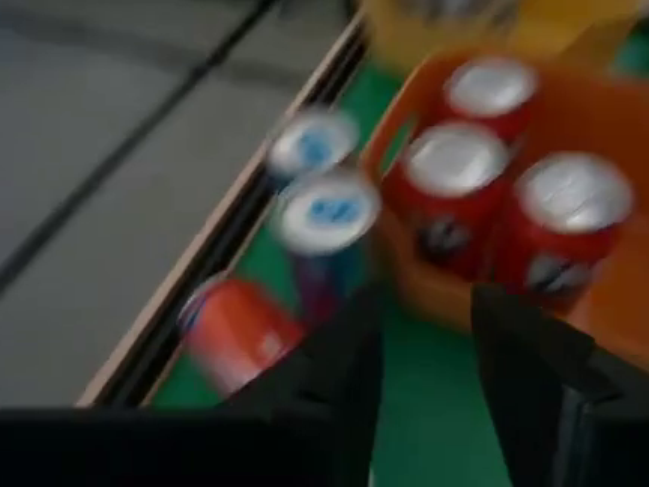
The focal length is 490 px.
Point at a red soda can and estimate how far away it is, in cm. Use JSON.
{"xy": [445, 184], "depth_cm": 27.6}
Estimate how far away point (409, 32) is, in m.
0.477
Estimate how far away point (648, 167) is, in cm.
37.5
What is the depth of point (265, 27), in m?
2.144
